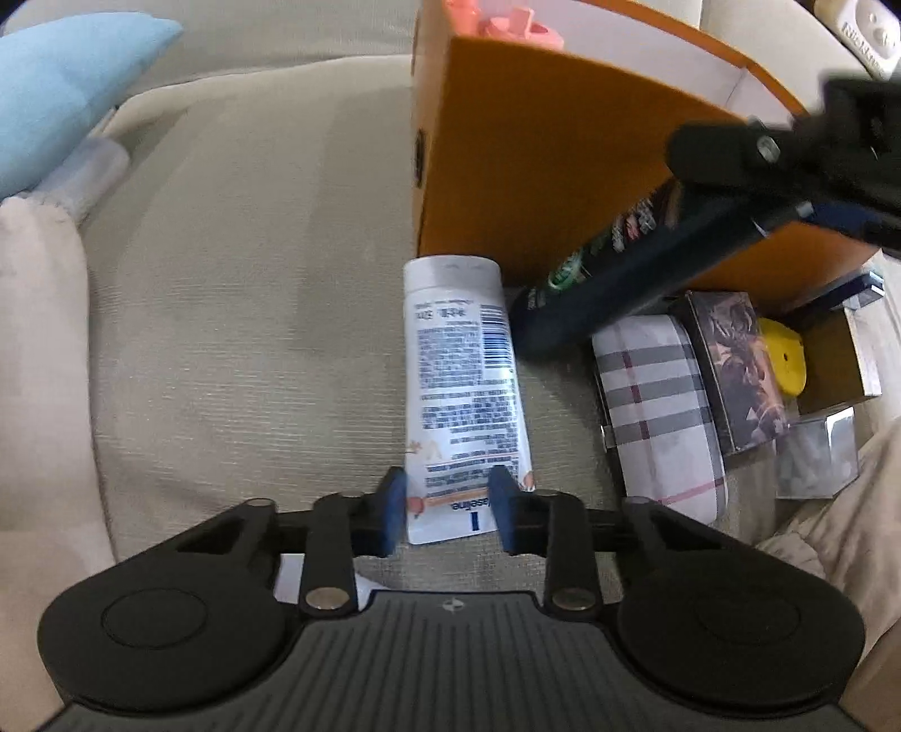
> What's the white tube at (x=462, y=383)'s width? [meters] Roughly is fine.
0.04m
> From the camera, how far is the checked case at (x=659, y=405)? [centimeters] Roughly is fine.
16cm
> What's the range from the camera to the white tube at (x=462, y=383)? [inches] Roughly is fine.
6in
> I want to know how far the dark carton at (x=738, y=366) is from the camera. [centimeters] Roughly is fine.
17cm
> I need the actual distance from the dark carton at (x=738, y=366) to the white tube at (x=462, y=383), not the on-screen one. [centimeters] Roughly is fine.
14cm
